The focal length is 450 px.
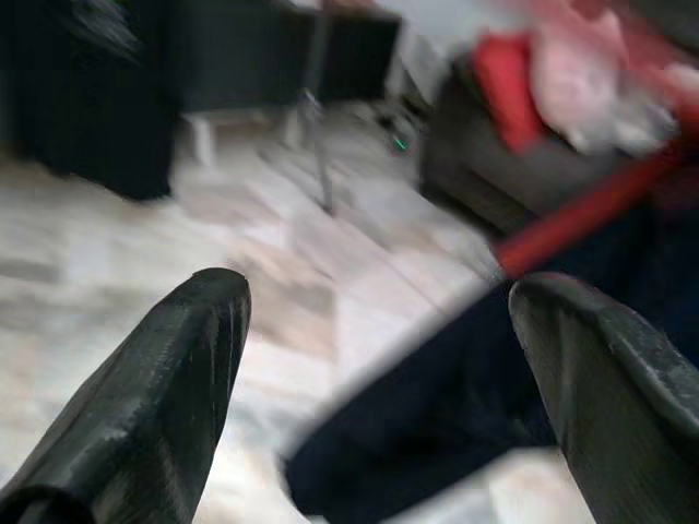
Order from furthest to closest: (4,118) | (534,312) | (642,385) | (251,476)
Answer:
1. (4,118)
2. (251,476)
3. (534,312)
4. (642,385)

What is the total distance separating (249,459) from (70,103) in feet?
2.637

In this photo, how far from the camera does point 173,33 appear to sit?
819 millimetres

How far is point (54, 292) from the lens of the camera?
921mm

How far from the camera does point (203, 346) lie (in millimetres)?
69

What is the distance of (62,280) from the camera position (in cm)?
94.8

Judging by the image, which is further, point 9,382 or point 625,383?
point 9,382

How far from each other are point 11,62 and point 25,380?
619mm

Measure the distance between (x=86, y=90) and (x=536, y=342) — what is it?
1055mm

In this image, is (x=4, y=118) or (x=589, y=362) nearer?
(x=589, y=362)

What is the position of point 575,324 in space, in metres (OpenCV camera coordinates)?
(0.039, 0.011, 0.076)

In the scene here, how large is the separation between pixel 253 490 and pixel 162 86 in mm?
781

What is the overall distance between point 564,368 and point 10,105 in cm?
119.2

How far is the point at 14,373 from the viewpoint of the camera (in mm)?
800

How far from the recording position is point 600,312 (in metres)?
0.073

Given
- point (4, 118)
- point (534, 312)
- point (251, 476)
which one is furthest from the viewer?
point (4, 118)

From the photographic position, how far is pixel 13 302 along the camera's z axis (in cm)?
88.5

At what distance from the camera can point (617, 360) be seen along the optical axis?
2.55 inches

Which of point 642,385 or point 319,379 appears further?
point 319,379

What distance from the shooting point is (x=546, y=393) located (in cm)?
8.7

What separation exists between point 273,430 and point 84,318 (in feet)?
1.480

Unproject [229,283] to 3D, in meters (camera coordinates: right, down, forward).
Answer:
(-0.024, 0.004, 0.088)

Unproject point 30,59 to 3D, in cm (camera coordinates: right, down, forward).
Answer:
(-63.2, -39.9, 86.3)
